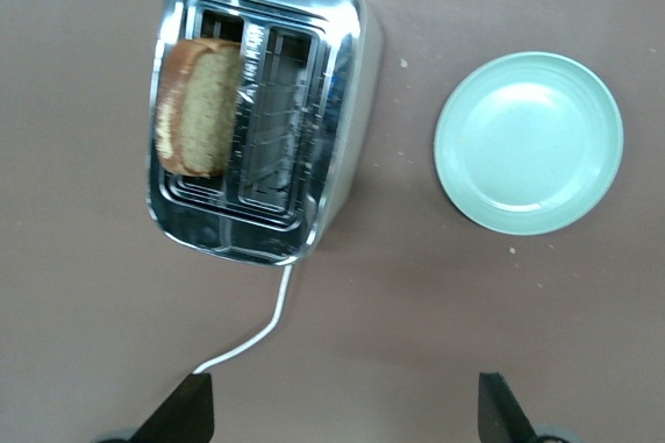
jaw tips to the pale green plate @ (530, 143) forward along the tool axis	13.9in
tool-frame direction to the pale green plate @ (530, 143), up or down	up
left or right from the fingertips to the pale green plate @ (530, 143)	right
